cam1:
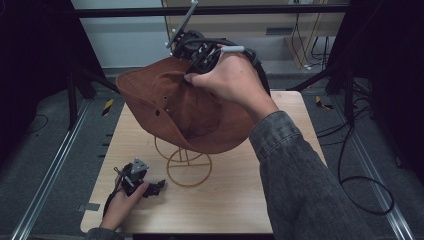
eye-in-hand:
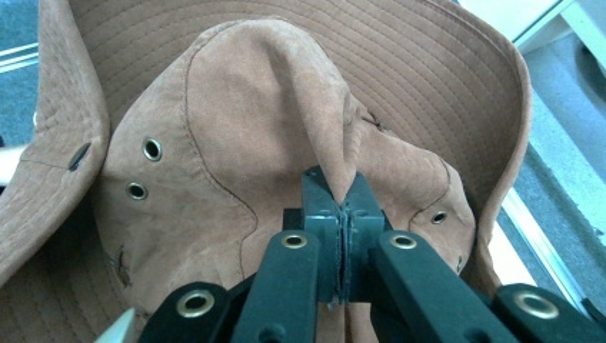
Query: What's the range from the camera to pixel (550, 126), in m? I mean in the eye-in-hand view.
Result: 1.42 m
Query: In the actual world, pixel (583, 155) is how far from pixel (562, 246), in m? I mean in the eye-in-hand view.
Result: 0.47 m
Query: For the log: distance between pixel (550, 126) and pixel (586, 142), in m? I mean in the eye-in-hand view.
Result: 0.18 m
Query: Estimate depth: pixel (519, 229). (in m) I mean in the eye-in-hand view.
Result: 1.24 m
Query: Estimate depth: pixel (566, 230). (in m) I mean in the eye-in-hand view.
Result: 1.28 m
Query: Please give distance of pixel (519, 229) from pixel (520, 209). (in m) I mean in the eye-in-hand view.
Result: 0.08 m
